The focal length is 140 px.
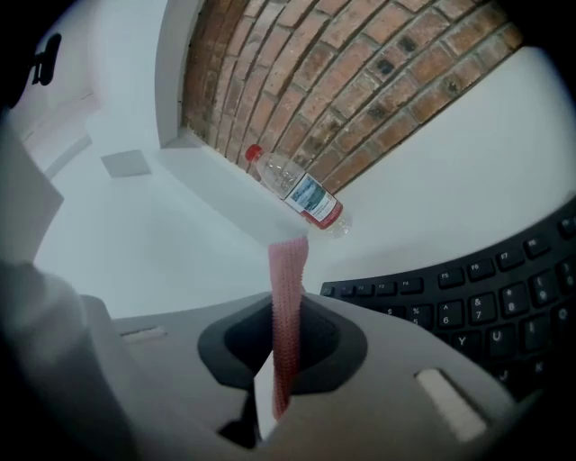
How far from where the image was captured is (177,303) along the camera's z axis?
340mm

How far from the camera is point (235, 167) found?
0.512 meters

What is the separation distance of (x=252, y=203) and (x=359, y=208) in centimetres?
37.9

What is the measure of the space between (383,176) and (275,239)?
1.264 feet

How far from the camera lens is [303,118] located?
0.298m

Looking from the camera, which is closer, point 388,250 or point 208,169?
point 388,250

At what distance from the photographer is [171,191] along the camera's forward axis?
0.394 m

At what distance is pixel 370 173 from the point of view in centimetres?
29.7

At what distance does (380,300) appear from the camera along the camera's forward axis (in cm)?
8.7

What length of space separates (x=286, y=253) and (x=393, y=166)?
287 millimetres

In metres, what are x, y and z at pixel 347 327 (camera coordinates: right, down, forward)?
(0.028, 0.049, 0.054)

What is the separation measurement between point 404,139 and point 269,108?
353 millimetres

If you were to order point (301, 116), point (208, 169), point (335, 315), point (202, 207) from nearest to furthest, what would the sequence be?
point (335, 315) → point (301, 116) → point (202, 207) → point (208, 169)

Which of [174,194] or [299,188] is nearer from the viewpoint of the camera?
[299,188]

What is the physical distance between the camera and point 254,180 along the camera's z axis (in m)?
0.526

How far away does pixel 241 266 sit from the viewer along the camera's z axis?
427 mm

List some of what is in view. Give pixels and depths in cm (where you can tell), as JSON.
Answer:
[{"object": "black keyboard", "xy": [477, 289]}, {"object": "clear plastic water bottle", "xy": [297, 194]}, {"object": "cloth", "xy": [288, 271], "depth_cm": 8.6}]

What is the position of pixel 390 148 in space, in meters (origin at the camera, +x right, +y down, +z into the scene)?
(0.243, -0.188, 0.257)
